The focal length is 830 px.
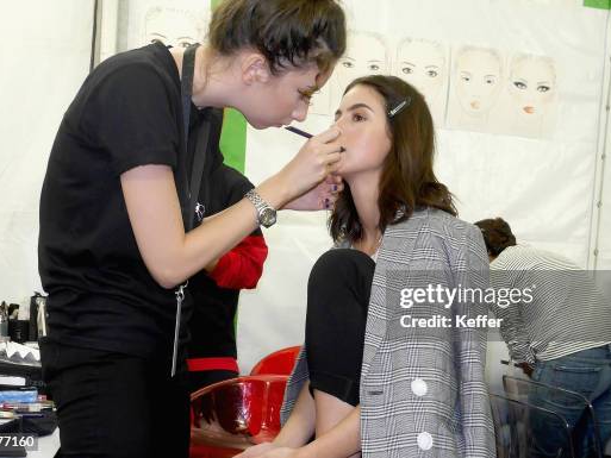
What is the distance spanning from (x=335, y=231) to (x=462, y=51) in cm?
175

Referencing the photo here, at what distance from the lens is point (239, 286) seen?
2.23 metres

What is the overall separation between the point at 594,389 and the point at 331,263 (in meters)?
1.53

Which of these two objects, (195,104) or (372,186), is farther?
(372,186)

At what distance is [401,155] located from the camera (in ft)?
5.51

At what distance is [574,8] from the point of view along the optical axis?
340 cm

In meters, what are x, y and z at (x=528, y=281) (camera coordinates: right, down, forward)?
(0.73, 0.17, 2.70)

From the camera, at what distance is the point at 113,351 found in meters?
1.07

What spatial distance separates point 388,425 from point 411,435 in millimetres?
45

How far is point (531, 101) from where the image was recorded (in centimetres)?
339

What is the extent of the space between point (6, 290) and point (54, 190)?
78.3 inches

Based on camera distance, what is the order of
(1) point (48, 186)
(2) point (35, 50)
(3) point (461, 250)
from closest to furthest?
(1) point (48, 186) → (3) point (461, 250) → (2) point (35, 50)

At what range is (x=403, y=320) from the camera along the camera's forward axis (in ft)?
4.56

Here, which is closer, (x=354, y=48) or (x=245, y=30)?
(x=245, y=30)

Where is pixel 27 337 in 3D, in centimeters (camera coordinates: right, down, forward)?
(-86, 34, 259)

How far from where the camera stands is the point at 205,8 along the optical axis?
9.95 feet

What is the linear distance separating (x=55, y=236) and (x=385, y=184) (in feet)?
2.50

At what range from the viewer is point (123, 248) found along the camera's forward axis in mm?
1066

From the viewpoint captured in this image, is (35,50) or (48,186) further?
(35,50)

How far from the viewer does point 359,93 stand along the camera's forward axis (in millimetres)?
1750

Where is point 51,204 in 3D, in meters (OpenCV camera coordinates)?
(-0.33, -0.03, 1.08)

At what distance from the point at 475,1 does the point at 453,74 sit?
310 millimetres

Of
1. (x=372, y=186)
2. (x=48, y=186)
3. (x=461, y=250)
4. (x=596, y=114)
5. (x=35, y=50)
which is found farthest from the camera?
(x=596, y=114)
